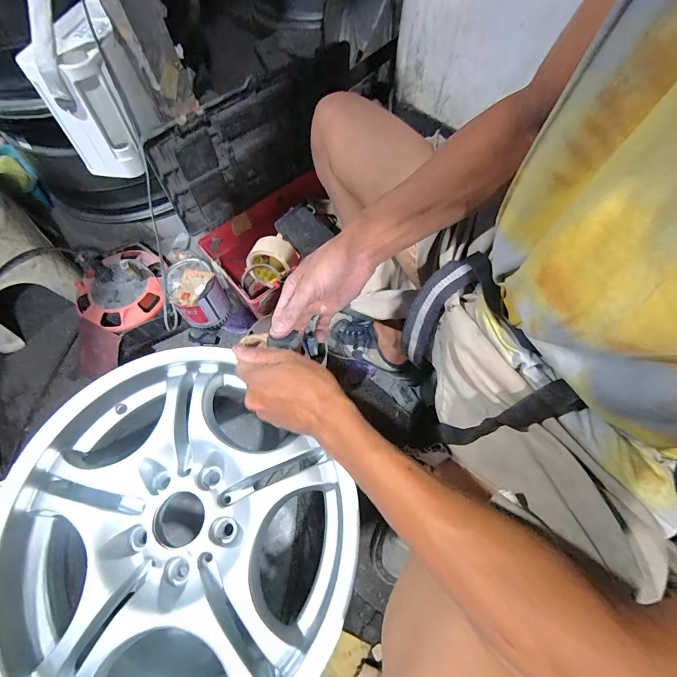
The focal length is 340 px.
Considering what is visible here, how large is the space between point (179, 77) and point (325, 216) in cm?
38.3

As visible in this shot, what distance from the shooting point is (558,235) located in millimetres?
248

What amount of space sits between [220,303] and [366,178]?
1.294 feet

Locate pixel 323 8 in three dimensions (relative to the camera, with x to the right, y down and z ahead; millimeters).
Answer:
(-46, -929, 965)

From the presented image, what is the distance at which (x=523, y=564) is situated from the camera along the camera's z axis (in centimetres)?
20.2

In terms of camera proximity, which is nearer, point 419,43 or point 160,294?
point 419,43

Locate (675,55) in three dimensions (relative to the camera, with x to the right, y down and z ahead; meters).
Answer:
(0.176, -0.148, 0.186)

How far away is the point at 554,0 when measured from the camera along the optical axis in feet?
1.28

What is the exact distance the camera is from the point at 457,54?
1.635 feet

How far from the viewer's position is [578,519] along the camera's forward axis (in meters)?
0.27

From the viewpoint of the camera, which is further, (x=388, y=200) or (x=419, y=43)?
(x=419, y=43)

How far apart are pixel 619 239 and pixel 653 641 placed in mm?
209

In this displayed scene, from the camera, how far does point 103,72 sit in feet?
1.43

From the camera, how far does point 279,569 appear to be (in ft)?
1.83

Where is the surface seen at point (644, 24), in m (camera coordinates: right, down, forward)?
(0.162, -0.167, 0.189)

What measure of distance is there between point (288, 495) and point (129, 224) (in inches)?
32.01

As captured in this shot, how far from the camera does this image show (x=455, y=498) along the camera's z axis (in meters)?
0.24

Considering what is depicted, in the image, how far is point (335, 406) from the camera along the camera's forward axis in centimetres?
30.2

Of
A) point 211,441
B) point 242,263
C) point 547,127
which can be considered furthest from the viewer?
point 242,263

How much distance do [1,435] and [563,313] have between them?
95.6 centimetres

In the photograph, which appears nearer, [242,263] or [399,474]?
[399,474]

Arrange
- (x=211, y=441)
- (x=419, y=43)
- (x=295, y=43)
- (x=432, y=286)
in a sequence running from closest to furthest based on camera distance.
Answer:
(x=432, y=286), (x=211, y=441), (x=419, y=43), (x=295, y=43)

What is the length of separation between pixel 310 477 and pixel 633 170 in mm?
419
